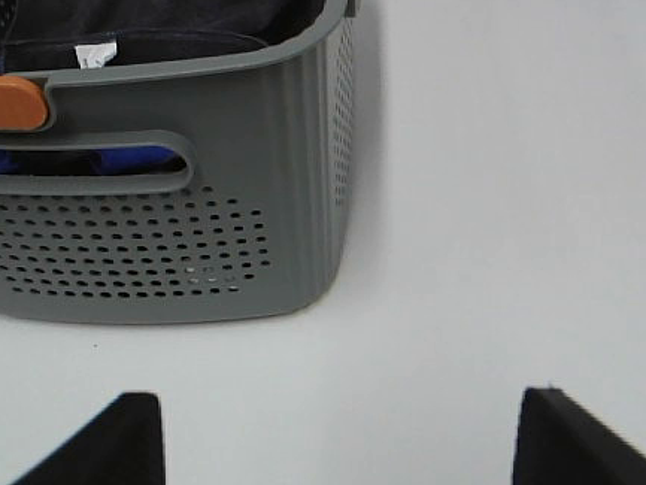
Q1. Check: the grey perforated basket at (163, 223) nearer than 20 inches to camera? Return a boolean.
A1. true

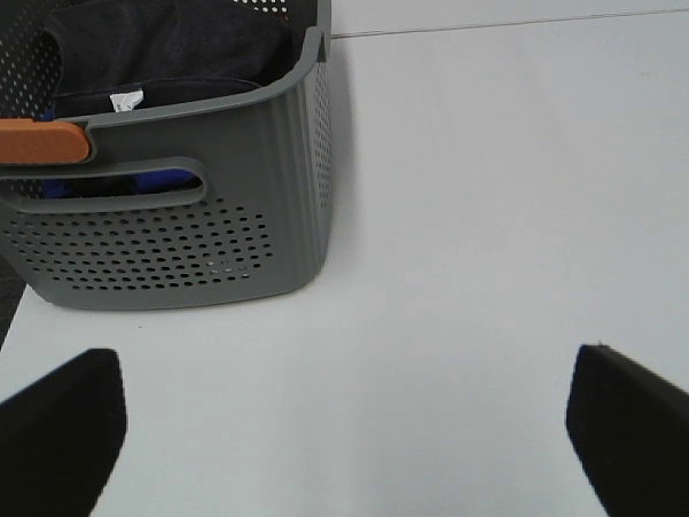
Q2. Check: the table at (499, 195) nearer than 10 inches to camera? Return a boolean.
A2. false

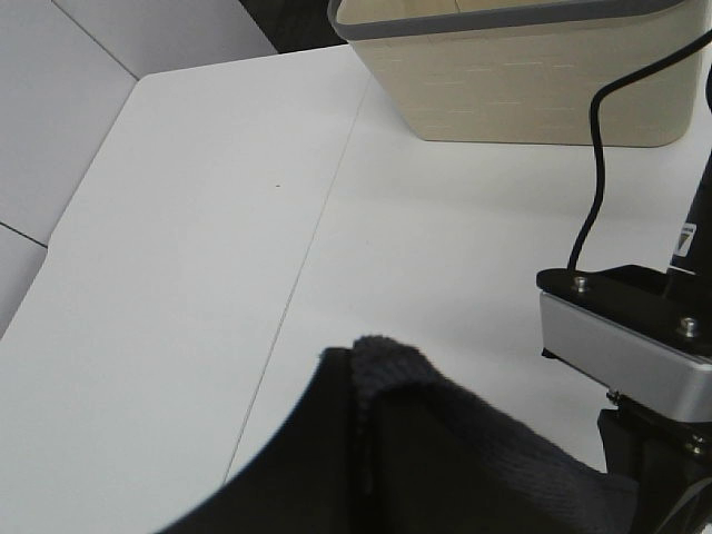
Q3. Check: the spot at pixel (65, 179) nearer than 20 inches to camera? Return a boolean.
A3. false

